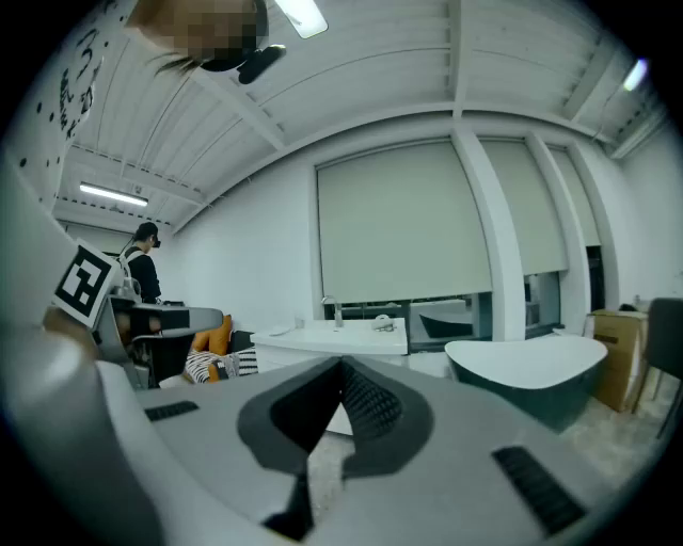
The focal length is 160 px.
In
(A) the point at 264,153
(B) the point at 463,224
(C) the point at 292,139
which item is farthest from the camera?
(A) the point at 264,153

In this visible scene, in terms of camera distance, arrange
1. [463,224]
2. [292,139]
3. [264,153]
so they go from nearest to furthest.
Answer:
[463,224], [292,139], [264,153]

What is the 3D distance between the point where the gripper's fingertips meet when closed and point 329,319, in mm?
1592

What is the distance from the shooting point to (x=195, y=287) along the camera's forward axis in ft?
7.065

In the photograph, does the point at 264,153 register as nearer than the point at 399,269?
No

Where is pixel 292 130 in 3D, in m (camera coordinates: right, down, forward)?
(-0.558, -1.561, 1.363)

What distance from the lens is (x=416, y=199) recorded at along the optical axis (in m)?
1.323

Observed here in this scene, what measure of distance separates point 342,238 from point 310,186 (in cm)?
66.7

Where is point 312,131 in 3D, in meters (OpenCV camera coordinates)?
(-0.336, -1.488, 1.341)

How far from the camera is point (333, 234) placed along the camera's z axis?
5.147 ft

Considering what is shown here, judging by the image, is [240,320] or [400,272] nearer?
[400,272]

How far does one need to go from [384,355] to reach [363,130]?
2.009 metres

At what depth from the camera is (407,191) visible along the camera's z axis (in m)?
1.355

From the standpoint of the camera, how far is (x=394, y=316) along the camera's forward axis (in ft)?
6.101

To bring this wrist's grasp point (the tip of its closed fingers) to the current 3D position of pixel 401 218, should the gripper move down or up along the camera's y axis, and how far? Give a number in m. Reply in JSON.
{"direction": "up", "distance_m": 0.558}

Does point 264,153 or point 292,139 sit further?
point 264,153

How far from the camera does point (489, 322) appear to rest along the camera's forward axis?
127.6 centimetres

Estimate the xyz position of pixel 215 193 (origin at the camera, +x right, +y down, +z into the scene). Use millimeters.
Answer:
(-1936, -1210, 1883)

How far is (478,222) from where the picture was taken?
3.723 ft

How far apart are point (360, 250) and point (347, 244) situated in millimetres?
138

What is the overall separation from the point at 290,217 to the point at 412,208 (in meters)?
1.178

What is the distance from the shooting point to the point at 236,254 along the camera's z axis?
1796 millimetres

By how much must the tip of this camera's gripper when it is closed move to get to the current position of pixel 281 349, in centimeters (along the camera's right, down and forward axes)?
(-39.3, 42.4, 82.4)

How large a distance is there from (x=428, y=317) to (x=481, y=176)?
5.225 ft

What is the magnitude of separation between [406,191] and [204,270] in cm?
296.1

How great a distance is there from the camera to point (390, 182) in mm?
1411

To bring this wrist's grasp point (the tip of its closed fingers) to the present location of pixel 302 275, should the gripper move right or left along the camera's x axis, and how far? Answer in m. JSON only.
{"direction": "left", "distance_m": 0.377}
